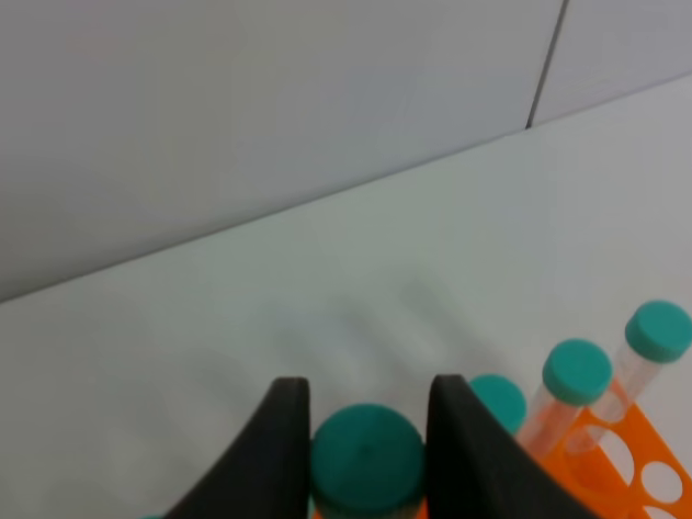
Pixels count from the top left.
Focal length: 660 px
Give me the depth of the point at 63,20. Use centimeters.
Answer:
The camera is 30 centimeters from the point at 63,20.
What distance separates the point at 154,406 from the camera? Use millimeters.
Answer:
346 millimeters, roughly.
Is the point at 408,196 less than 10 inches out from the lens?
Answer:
Nope.
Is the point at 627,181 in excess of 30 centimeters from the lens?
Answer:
Yep.
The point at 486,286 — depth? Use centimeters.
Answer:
Roughly 40 centimeters.
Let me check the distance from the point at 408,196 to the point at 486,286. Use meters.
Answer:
Roughly 0.09 meters.
